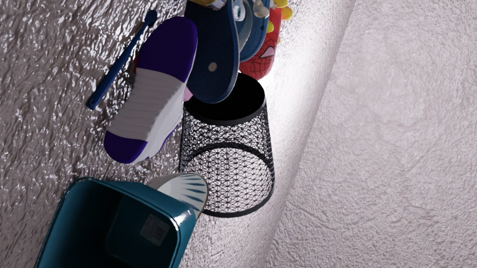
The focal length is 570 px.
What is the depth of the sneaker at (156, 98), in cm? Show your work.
Edge pixels: (187, 18), (127, 163)
Real span parallel to the image plane ≈ 25.2 cm
Span in pixels = sqrt((187 - 127)^2 + (163 - 18)^2) = 157 px
Distance = focal length * real span / span in pixels = 570 * 25.2 / 157 = 91.5 cm
